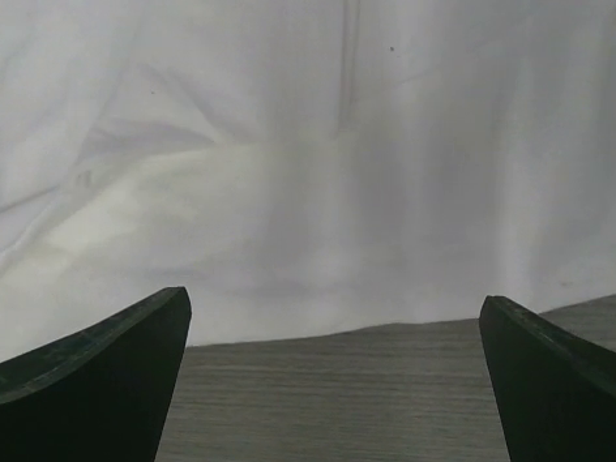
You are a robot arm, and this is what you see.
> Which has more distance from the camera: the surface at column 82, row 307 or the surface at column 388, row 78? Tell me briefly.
I'd go with the surface at column 82, row 307.
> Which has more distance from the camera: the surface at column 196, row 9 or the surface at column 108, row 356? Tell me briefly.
I'd go with the surface at column 196, row 9.
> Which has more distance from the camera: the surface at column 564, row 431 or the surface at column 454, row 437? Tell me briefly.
I'd go with the surface at column 454, row 437.
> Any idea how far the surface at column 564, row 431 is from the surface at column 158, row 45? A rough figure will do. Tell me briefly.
Somewhere around 21cm.
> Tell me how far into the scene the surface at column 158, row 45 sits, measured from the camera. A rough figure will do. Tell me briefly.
About 22cm from the camera.
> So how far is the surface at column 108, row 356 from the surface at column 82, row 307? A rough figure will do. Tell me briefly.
The distance is about 18cm.
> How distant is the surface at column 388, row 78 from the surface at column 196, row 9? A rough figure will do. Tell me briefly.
Close to 8cm.
